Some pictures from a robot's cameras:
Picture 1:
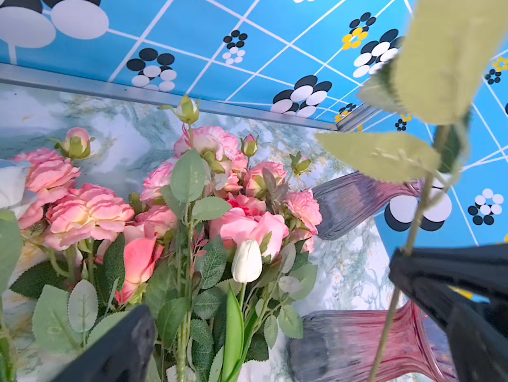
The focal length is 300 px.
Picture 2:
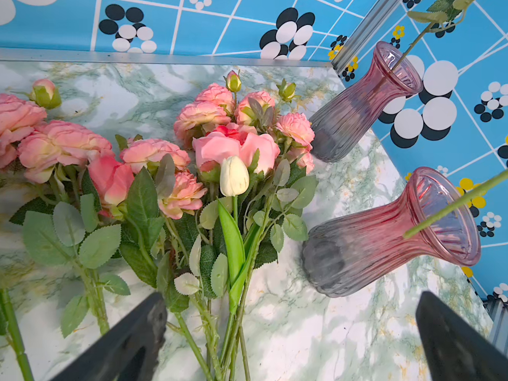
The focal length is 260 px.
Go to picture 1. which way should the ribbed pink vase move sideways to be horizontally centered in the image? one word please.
Left.

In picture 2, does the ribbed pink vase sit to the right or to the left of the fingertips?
Right.

